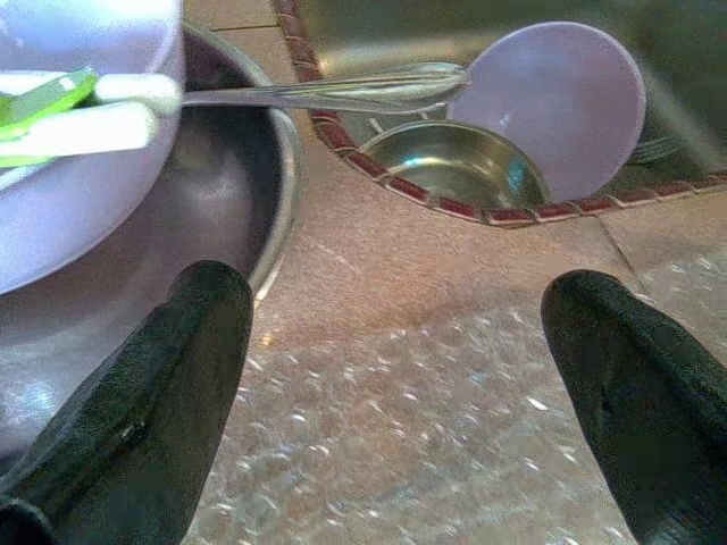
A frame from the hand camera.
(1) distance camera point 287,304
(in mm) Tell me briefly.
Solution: The camera is 155mm from point 287,304.
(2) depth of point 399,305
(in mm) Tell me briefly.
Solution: About 160mm.
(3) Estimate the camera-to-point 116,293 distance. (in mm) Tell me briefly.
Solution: 145mm.
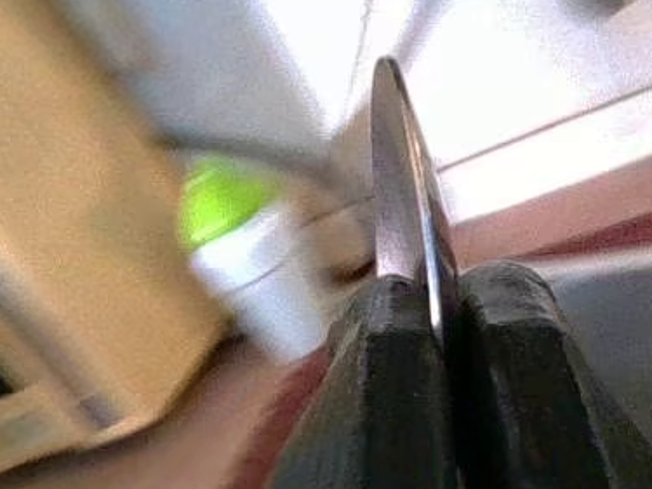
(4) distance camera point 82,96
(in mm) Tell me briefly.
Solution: The camera is 371mm from point 82,96.
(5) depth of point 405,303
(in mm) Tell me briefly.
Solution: About 82mm.
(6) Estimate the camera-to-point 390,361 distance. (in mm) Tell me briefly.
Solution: 70mm.
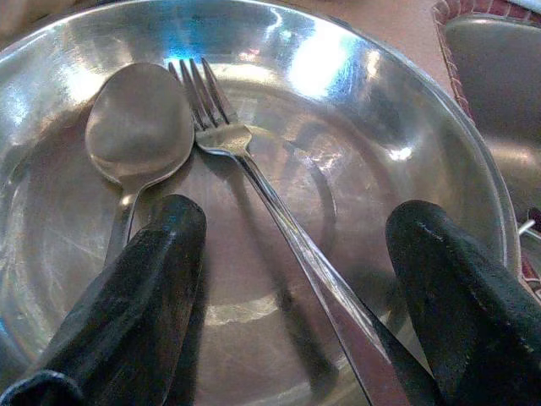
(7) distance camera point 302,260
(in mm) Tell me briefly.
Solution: The camera is 96mm from point 302,260.
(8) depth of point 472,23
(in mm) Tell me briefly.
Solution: About 276mm.
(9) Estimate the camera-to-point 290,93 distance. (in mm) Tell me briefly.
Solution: 155mm.
